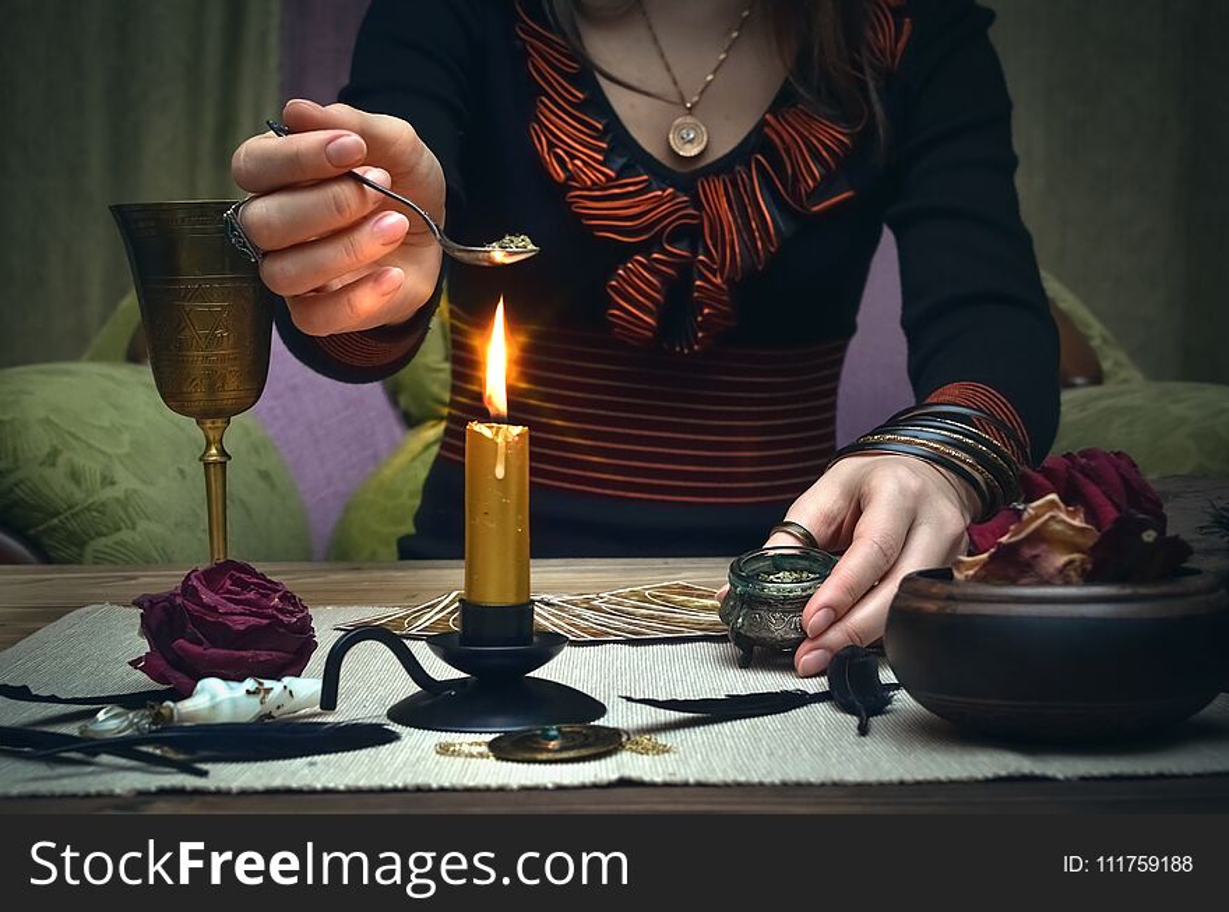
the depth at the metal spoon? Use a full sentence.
The estimated depth of the metal spoon from the camera is 84.6 cm.
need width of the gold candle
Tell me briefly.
The estimated width of the gold candle is 2.0 cm.
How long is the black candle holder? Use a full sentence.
The longest side of the black candle holder is approximately 9.8 cm.
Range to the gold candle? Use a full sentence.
In this image, the depth of the gold candle is roughly 67.5 cm.
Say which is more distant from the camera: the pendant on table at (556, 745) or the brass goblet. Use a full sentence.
Given the pendant on table at (556, 745) and the brass goblet, the farther one from the lens is the brass goblet.
